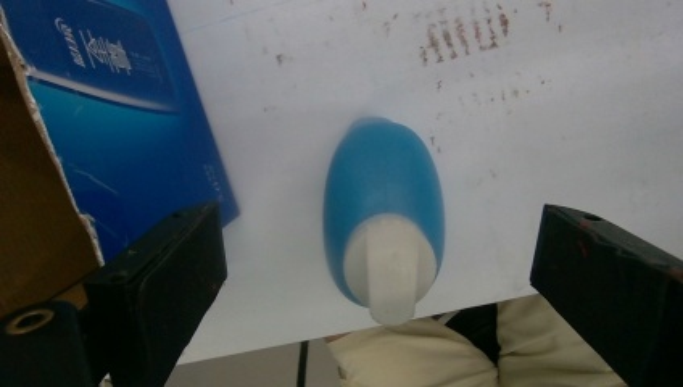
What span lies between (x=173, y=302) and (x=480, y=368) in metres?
0.523

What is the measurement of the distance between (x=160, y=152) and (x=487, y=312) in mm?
521

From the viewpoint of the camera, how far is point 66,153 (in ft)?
0.480

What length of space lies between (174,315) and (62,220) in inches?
9.02

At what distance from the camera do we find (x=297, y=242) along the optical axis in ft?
1.085

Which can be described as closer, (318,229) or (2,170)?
(2,170)

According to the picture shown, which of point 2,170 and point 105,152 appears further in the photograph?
point 2,170

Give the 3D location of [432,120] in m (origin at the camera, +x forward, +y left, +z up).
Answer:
(0.307, -0.080, 0.065)

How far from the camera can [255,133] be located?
30.4cm

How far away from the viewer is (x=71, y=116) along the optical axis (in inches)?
6.04

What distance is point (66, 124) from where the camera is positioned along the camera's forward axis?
0.150 m

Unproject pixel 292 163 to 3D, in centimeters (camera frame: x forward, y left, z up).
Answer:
(31.2, 4.4, 2.7)

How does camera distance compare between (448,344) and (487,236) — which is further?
(448,344)

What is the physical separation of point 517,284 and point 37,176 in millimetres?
403

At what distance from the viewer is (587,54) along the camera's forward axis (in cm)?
29.3

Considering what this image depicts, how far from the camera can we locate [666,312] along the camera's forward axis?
0.198 feet

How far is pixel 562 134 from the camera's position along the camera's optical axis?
12.17 inches

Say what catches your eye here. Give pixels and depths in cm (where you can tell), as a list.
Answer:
- bottle (385, 189)
- box (105, 121): 17.3 cm
